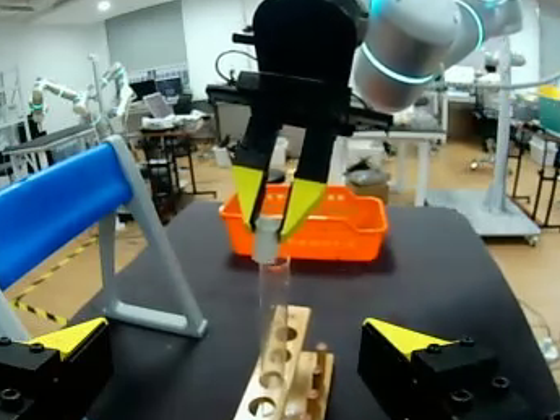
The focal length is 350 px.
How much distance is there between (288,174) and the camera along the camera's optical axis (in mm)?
3508

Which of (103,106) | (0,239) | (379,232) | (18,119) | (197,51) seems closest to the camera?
(0,239)

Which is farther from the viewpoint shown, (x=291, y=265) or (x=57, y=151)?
(x=57, y=151)

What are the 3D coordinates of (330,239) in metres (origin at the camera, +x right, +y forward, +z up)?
(0.086, 0.581, -0.050)

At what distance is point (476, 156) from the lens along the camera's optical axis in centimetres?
399.9

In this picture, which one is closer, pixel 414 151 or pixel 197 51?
pixel 414 151

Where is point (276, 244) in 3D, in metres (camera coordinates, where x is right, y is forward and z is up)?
(-0.002, 0.215, -0.021)

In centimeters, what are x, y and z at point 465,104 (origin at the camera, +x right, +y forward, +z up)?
(285.1, 452.2, 153.9)

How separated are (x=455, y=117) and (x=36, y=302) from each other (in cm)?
545.8

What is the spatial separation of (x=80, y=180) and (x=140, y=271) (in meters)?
0.337

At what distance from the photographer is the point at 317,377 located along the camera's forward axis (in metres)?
0.311

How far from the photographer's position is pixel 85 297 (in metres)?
1.709

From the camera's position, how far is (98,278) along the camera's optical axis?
1.898 metres

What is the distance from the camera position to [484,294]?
0.474 m

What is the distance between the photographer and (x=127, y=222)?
8.614ft

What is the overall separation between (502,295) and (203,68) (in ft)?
18.697

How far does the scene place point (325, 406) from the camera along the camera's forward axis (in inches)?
12.60

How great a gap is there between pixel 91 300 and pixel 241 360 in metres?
0.281

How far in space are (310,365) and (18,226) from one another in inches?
11.72

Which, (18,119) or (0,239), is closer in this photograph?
(0,239)

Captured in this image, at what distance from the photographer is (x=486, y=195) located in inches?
90.59

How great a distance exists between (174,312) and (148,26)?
613.3 cm

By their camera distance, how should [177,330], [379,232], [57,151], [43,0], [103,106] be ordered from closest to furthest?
[177,330] → [379,232] → [103,106] → [43,0] → [57,151]
